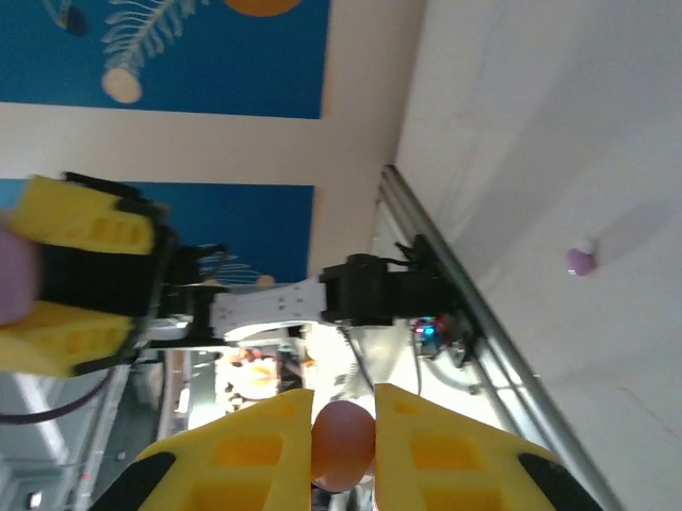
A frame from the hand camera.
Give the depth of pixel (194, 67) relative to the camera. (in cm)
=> Somewhere near 62.6 cm.
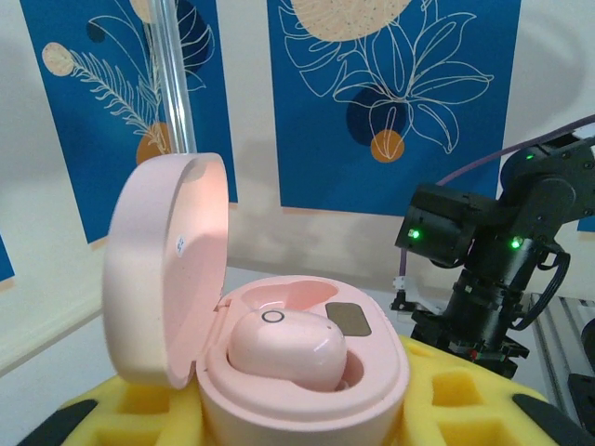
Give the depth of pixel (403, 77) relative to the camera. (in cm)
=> Somewhere near 62.5 cm.
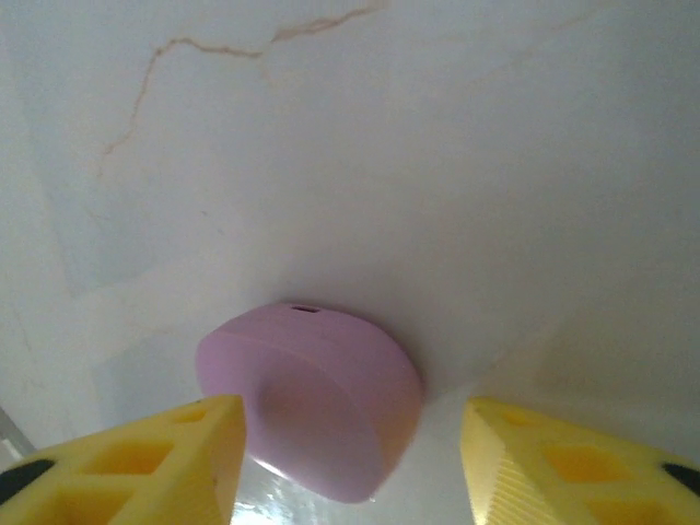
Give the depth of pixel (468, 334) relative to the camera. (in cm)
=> Somewhere near 8.9 cm.
